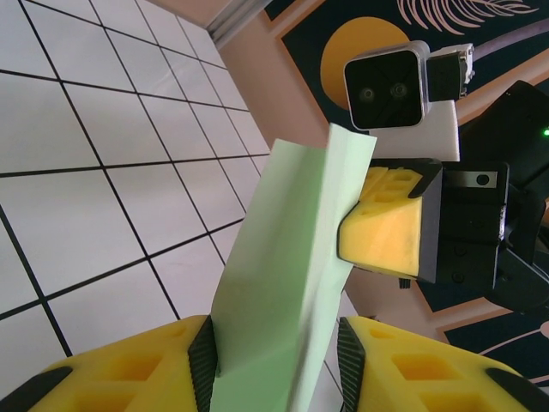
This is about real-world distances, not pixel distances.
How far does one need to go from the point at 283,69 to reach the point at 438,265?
2.127 ft

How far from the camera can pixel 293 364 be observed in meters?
0.092

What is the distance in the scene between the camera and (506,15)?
56.3cm

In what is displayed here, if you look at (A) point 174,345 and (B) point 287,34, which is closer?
(A) point 174,345

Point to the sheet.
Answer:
(292, 240)

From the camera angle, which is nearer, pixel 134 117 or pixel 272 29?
pixel 134 117

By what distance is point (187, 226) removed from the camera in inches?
15.46

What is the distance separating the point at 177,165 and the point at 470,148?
1.059ft

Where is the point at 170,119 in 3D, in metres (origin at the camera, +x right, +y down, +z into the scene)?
(-0.139, -0.120, 0.459)

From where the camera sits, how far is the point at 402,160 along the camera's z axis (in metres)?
0.189

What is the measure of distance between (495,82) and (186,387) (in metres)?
0.701

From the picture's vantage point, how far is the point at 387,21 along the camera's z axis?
2.104ft

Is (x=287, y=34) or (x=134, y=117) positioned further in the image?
(x=287, y=34)

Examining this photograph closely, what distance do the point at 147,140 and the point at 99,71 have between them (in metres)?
0.094

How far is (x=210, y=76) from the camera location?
2.031ft

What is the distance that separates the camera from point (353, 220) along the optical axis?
0.137 meters

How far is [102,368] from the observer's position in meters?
0.064

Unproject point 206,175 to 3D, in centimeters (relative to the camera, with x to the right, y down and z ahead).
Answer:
(-9.2, -4.5, 46.8)
